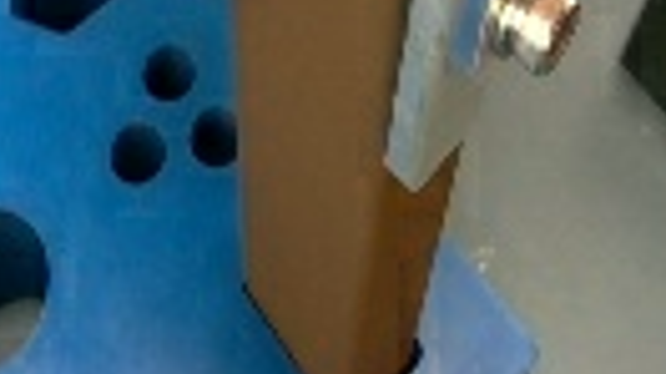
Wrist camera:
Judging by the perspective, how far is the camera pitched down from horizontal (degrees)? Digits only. 58
